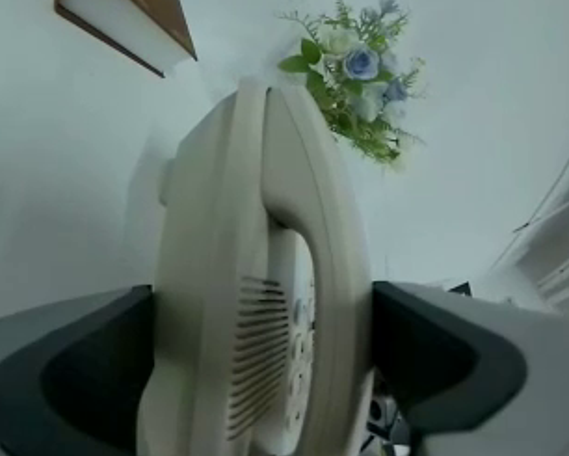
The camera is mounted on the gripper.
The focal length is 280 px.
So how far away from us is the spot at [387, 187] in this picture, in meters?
0.872 m, roughly.

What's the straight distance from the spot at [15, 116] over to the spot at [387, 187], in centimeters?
About 90.6 cm, straight-line.

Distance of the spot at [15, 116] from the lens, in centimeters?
Close to 9.8 cm.

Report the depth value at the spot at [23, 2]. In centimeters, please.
9.1 cm or so.

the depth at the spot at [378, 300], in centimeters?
Somewhere near 11.0 cm.

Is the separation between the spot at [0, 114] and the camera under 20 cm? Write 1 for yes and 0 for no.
1

